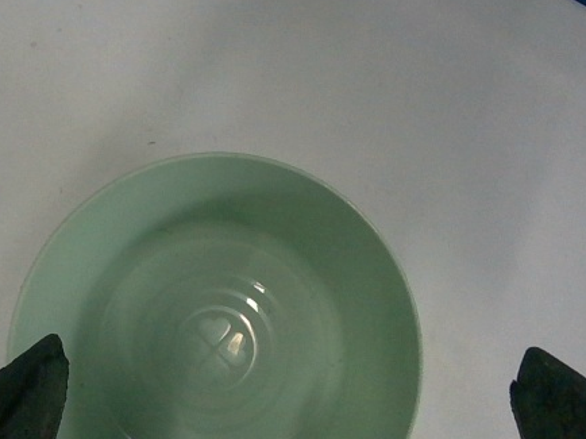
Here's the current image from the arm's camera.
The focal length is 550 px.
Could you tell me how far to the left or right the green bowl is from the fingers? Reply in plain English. Approximately 0.6 inches left.
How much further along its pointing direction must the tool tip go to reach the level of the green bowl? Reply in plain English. Close to 3.3 inches.
